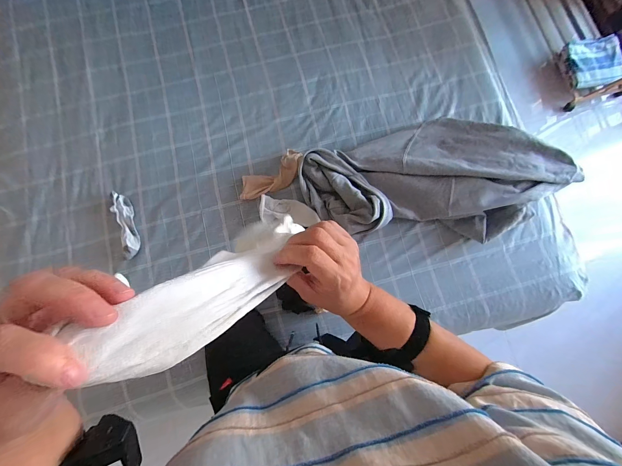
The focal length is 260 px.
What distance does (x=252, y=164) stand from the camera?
86.3cm

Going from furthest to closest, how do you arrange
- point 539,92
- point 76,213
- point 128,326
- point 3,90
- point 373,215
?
point 539,92 > point 3,90 > point 76,213 > point 373,215 > point 128,326

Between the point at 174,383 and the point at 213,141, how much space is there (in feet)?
2.437

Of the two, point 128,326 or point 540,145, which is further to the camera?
point 540,145

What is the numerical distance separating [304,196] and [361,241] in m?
0.220

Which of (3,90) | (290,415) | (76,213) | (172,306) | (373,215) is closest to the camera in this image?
(172,306)

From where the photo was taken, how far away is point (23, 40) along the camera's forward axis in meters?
0.949

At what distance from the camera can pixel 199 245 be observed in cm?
82.6

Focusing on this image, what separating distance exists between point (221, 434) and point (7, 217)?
108.3cm

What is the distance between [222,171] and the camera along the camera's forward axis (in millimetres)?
859

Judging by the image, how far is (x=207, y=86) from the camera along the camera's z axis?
0.924m

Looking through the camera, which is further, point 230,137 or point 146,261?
point 230,137

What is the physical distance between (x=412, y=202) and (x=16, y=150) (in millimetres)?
1271

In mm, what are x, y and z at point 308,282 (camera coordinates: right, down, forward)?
(-2, 53, 280)

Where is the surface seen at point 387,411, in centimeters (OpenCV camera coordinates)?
(6.6, 15.4, 22.8)

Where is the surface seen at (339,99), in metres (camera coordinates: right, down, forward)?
(0.100, -0.461, 0.913)

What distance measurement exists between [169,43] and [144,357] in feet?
3.877

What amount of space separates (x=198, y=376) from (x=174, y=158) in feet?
2.225

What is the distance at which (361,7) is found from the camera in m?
1.010

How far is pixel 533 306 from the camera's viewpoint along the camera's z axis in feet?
2.621

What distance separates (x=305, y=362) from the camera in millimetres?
290

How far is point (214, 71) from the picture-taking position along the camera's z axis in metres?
0.942

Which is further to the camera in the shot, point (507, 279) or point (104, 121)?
point (104, 121)
